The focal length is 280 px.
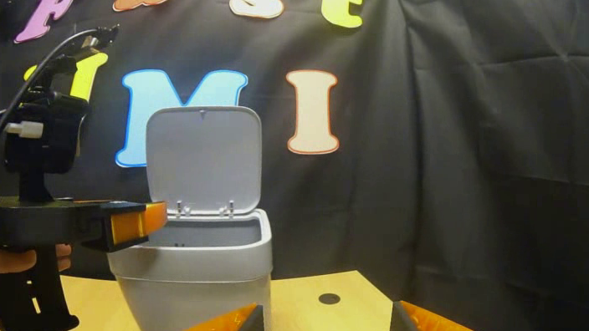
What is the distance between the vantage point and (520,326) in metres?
0.452

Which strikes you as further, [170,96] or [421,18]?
[421,18]

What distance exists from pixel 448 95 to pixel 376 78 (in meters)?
0.257

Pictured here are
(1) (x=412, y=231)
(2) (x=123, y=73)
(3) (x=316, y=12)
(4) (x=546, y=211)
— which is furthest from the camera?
(1) (x=412, y=231)

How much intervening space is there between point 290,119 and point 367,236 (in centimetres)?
51.0

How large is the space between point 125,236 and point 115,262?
0.310ft

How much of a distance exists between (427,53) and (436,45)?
0.051 metres

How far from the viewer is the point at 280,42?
75.2 centimetres

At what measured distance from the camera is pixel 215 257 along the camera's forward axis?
0.845 ft

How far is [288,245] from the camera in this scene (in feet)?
2.535

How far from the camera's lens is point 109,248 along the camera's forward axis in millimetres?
166

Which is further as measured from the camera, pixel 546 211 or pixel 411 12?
pixel 411 12

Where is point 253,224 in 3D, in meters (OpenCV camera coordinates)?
(-0.073, 0.115, 0.453)

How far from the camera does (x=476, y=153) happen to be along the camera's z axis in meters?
0.676

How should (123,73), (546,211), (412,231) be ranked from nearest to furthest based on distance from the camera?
(546,211) → (123,73) → (412,231)

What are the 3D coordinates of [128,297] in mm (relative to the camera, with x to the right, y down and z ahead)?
(-217, 174, 244)

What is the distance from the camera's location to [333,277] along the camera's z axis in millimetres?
786

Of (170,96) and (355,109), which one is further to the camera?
(355,109)

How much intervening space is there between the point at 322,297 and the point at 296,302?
0.076 meters

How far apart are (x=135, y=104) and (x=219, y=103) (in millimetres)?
242

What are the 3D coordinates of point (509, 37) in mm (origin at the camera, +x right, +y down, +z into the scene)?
(621, -483, 516)

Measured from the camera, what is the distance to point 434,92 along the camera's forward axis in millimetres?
798

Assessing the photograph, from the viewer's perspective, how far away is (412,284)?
0.866 meters
